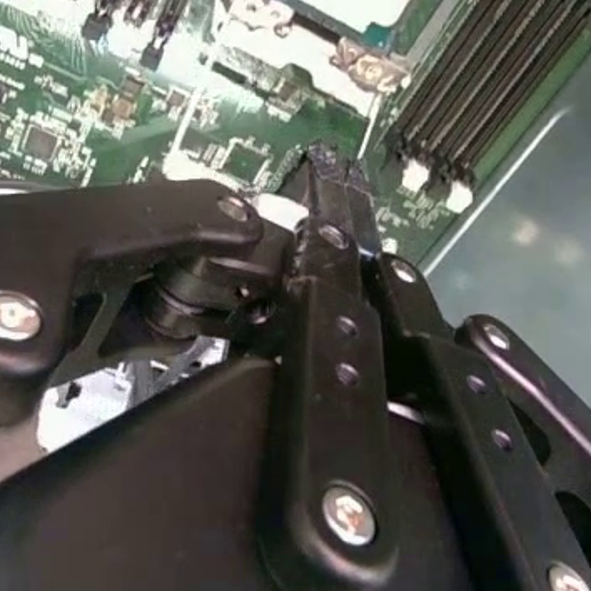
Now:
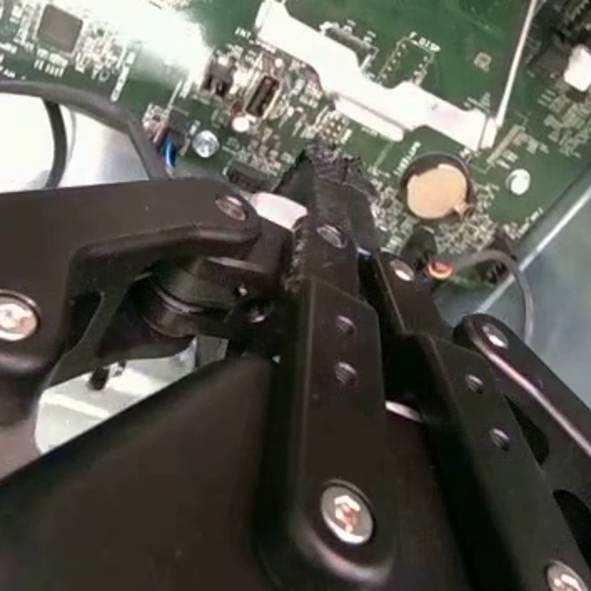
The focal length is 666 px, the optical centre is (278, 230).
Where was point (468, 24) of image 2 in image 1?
[337, 138]
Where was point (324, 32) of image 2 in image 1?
[233, 145]
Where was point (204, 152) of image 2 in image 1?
hidden
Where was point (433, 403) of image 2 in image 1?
on the gripper
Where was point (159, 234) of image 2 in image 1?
on the gripper
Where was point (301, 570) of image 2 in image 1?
on the gripper
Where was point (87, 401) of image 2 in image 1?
[57, 414]
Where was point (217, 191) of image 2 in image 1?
on the gripper
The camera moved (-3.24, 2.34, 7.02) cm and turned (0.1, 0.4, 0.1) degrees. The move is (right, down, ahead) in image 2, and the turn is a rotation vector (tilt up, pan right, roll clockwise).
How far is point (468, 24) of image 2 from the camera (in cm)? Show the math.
Match in image 1: (337, 138)
Lens distortion: small
With the camera's turn undone = (337, 138) rotated by (-0.1, -0.4, -0.1) degrees = (332, 139)
Disparity in x = 332 − 468 = -136 px
Pixels from centre = 332 − 278 = 54 px
Depth = (focal length × move right − pixels from centre × move ahead) ÷ disparity = (666 × (-3.24) − 54 × 7.02) ÷ (-136) = (-2157.84 − 379.08) ÷ (-136) = -2536.92 ÷ (-136) = 18.7 cm
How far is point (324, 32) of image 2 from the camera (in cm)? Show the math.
Match in image 1: (233, 145)
Lens distortion: small
With the camera's turn undone = (233, 145) rotated by (-0.1, -0.4, -0.1) degrees = (228, 146)
Disparity in y = 146 − 32 = 114 px
Pixels from centre = 146 − 230 = -84 px
Depth = (focal length × move down − pixels from centre × move ahead) ÷ disparity = (666 × 2.34 − (-84) × 7.02) ÷ 114 = (1558.44 − (-589.68)) ÷ 114 = 2148.12 ÷ 114 = 18.8 cm
